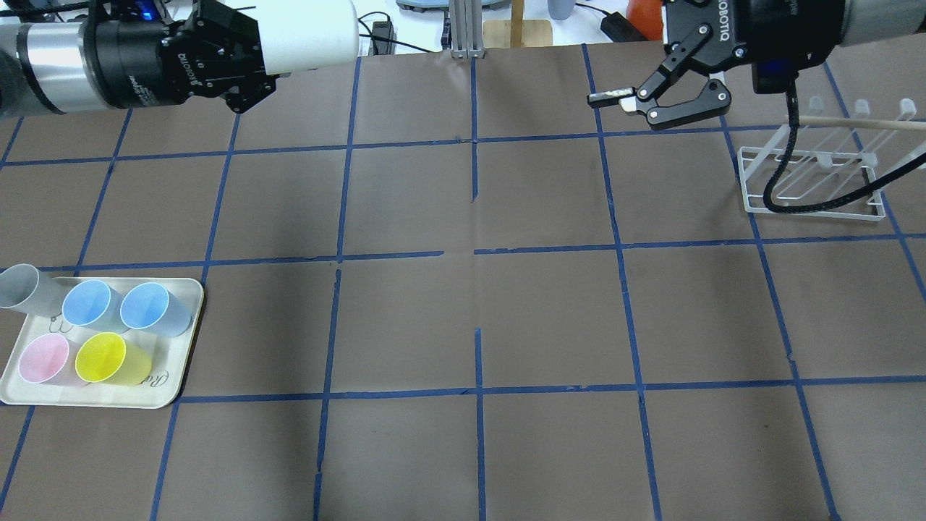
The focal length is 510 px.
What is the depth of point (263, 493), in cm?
74.2
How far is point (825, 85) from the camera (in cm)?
98.6
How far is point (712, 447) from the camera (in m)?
0.737
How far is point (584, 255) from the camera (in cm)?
86.6
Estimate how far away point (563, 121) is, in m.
0.985
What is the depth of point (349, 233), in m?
0.910
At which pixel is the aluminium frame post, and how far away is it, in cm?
(465, 16), 97.1 cm
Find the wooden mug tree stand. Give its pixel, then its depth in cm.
(518, 32), 116.9 cm
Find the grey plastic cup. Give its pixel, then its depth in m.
(24, 289), 0.833 m
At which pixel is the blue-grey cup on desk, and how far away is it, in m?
(555, 6), 1.176 m
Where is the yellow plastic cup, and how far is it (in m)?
(103, 357), 0.806 m
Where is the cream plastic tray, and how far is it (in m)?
(113, 343), 0.799 m
